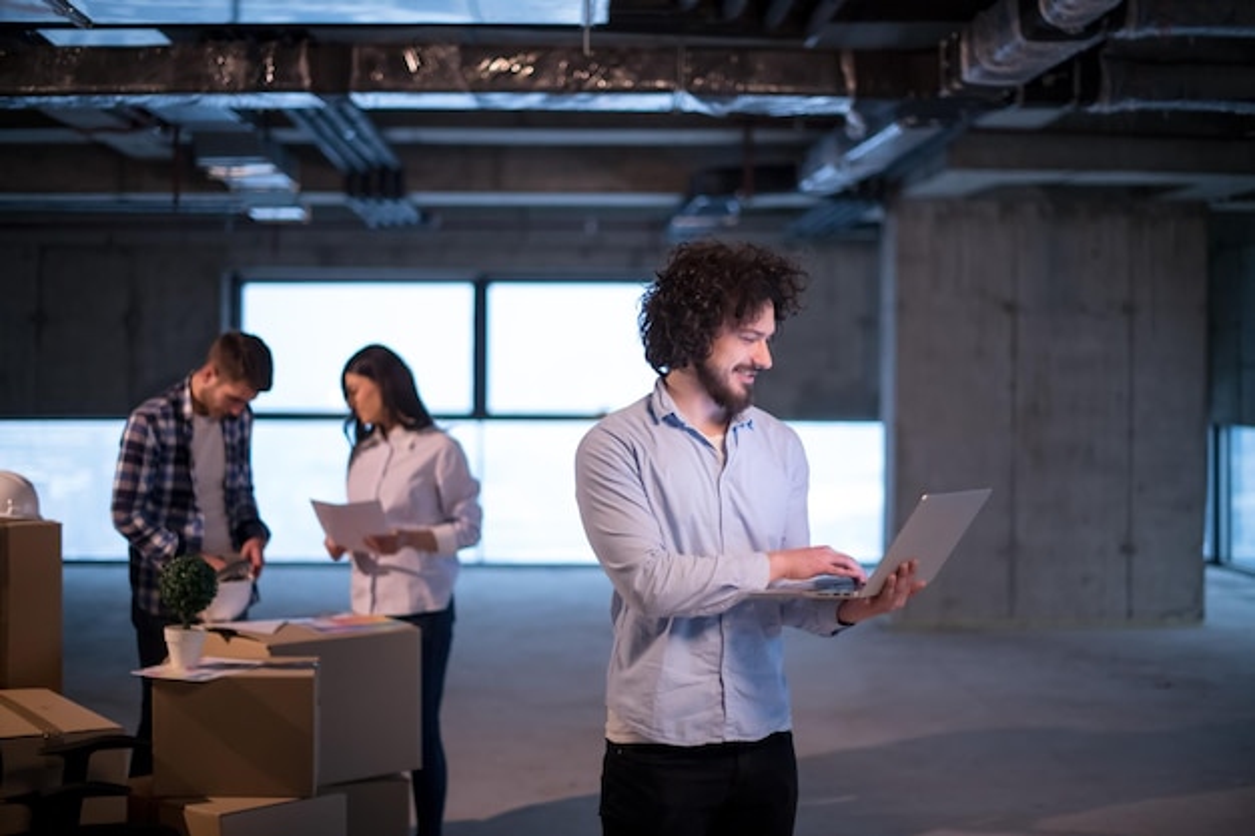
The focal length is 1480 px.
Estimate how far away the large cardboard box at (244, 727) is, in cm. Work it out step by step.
Opposite edges: (152, 726), (318, 725)
Actual size ~ 35.6 cm
Size in pixels = sqrt((318 - 152)**2 + (726 - 725)**2) = 166 px
Distance from the camera = focal length * actual size / size in pixels = 1480 * 35.6 / 166 = 317.4 cm
